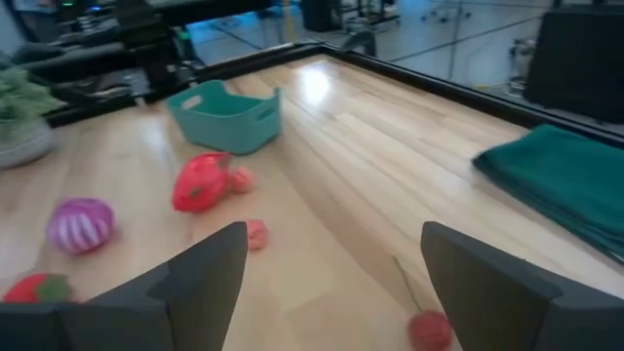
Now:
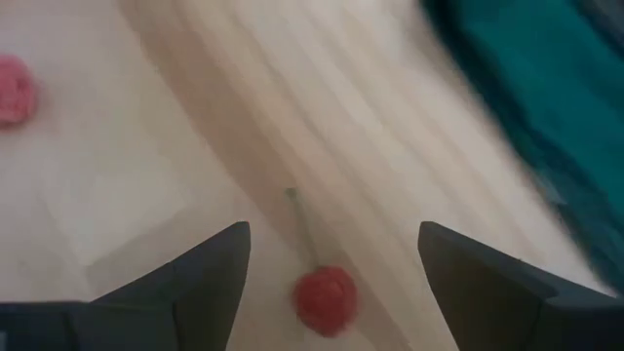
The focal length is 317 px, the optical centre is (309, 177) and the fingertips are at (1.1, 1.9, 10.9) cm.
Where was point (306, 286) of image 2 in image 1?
[416, 322]
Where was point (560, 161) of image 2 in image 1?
out of view
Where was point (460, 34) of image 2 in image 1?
[505, 175]
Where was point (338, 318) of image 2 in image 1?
[441, 343]
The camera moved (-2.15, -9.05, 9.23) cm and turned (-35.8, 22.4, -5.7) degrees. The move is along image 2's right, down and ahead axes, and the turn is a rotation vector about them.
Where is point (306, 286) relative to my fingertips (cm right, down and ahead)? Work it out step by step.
Same point in image 1: (416, 322)
Lens distortion: small
Corrected for the turn = (416, 322) rotated by (35.8, -22.4, 5.7) degrees = (278, 113)
Parallax in y = 113 - 286 = -173 px
Pixels from centre = 113 - 177 = -64 px
Depth = (focal length × move down - pixels from centre × move ahead) / parallax = (317 × (-9.05) - (-64) × 9.23) / (-173) = (-2868.85 - (-590.72)) / (-173) = -2278.13 / (-173) = 13.2 cm
Right of the camera = (x - centre x) × depth / focal length = (306 - 309) × 13.2 / 317 = -0.1 cm
Down from the camera = (y - centre y) × depth / focal length = (286 - 177) × 13.2 / 317 = 4.5 cm
Offset = (right, down, depth) - fingertips = (-0.1, 4.5, 13.2) - (1.1, 1.9, 10.9) = (-1.2, 2.6, 2.3) cm
If I closed now, would that point be between the fingertips? no
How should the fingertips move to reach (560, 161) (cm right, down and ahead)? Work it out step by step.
Same point in image 1: out of view, so can't triangulate
Depth ≈ 20.0 cm
Right of the camera ≈ 16.0 cm
Down from the camera ≈ -1.1 cm
Offset = (right, down, depth) - fingertips = (16.0, -1.1, 20.0) - (1.1, 1.9, 10.9) = (14.9, -3.0, 9.1) cm
If I closed now, would that point be between the fingertips? no
